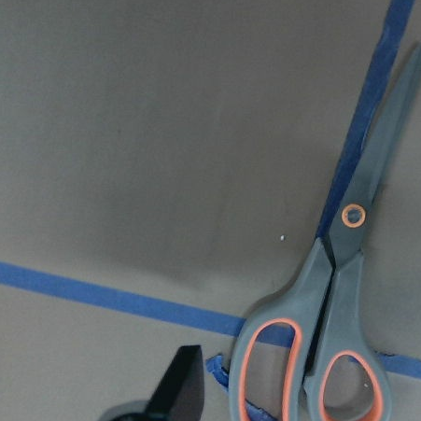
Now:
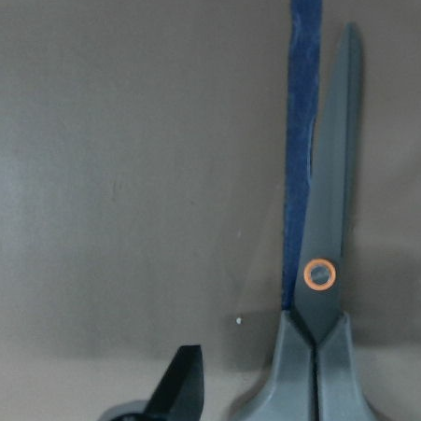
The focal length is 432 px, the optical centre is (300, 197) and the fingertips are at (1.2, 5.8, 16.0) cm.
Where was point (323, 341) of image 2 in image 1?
[342, 266]
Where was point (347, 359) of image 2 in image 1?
[355, 285]
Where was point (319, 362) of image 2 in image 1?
[334, 281]
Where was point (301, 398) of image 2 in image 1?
[314, 303]
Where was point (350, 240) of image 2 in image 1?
[380, 197]
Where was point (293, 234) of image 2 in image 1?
[339, 183]
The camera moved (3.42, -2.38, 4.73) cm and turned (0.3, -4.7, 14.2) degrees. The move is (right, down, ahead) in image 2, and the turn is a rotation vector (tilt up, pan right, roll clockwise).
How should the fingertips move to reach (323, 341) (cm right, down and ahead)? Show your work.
In image 1: (342, 266)
Lens distortion: small
Corrected for the turn = (342, 266) rotated by (-0.3, 4.7, -14.2) degrees = (394, 252)
Parallax in y = 252 - 341 = -89 px
Pixels from centre = 252 - 197 = 55 px
Depth = (focal length * move down - pixels from centre * move ahead) / parallax = (432 * (-2.38) - 55 * 4.73) / (-89) = (-1028.16 - 260.15) / (-89) = -1288.31 / (-89) = 14.5 cm
Right of the camera = (x - centre x) * depth / focal length = (323 - 300) * 14.5 / 432 = 0.8 cm
Down from the camera = (y - centre y) * depth / focal length = (341 - 197) * 14.5 / 432 = 4.8 cm
From the fingertips = (right, down, depth) - fingertips = (0.8, 4.8, 14.5) - (1.2, 5.8, 16.0) = (-0.4, -1.0, -1.5) cm
Is that point where the fingertips would close? maybe
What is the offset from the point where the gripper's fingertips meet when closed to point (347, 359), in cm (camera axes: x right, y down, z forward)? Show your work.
In image 1: (355, 285)
Lens distortion: small
Corrected for the turn = (355, 285) rotated by (-0.3, 4.7, -14.2) degrees = (412, 268)
Parallax in y = 268 - 359 = -91 px
Pixels from centre = 268 - 197 = 71 px
Depth = (focal length * move down - pixels from centre * move ahead) / parallax = (432 * (-2.38) - 71 * 4.73) / (-91) = (-1028.16 - 335.83) / (-91) = -1363.99 / (-91) = 15.0 cm
Right of the camera = (x - centre x) * depth / focal length = (347 - 300) * 15.0 / 432 = 1.6 cm
Down from the camera = (y - centre y) * depth / focal length = (359 - 197) * 15.0 / 432 = 5.6 cm
From the fingertips = (right, down, depth) - fingertips = (1.6, 5.6, 15.0) - (1.2, 5.8, 16.0) = (0.4, -0.2, -1.0) cm
Is that point where the fingertips would close? yes
